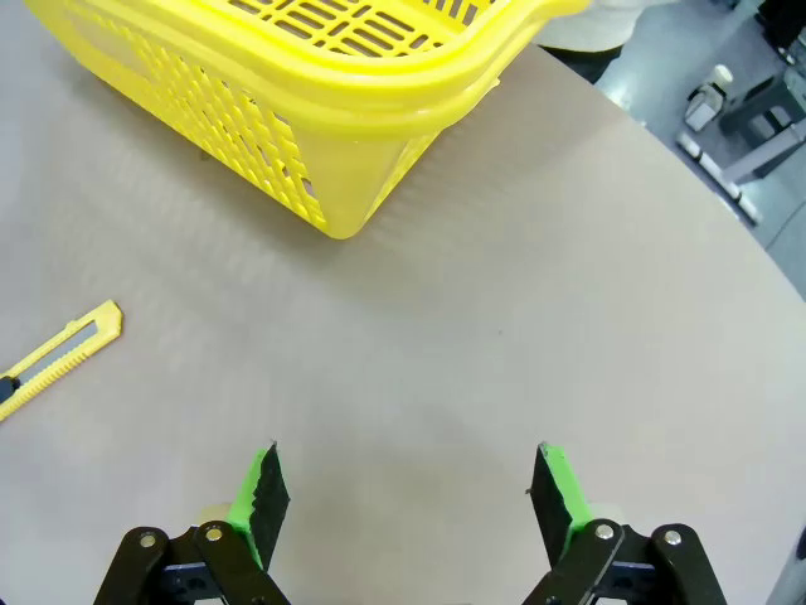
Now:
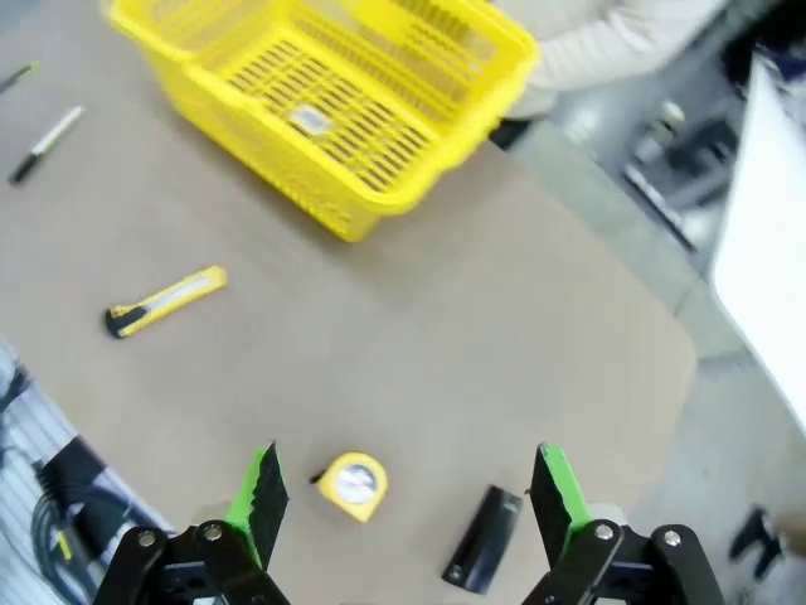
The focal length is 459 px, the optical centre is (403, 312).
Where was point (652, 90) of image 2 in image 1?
[695, 52]
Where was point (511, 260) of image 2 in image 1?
[626, 256]
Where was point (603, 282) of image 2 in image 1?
[748, 285]
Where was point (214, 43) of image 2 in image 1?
out of view
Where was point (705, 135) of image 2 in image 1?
[759, 100]
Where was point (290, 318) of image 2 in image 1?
[239, 389]
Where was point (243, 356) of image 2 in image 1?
[165, 458]
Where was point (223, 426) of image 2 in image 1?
hidden
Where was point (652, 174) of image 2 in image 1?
[707, 143]
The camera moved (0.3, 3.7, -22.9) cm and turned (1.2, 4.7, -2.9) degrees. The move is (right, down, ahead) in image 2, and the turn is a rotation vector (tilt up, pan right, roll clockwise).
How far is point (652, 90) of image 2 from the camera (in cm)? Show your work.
In image 1: (695, 52)
Lens distortion: too large to triangulate
Depth by eye ≈ 205.8 cm
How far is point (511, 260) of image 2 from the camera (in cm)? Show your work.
In image 1: (626, 256)
Lens distortion: too large to triangulate
Depth by eye ≈ 53.4 cm
